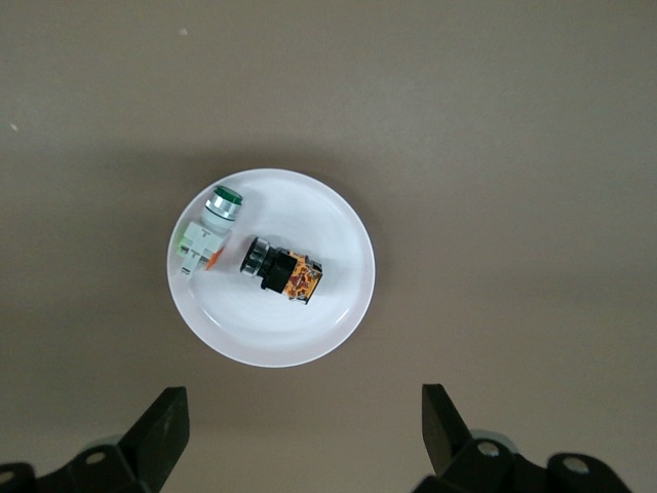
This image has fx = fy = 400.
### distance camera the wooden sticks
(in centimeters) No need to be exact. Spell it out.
Wooden sticks not visible

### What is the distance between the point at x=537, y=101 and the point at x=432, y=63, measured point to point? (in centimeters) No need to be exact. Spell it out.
Ten centimetres

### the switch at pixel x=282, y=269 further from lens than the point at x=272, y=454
No

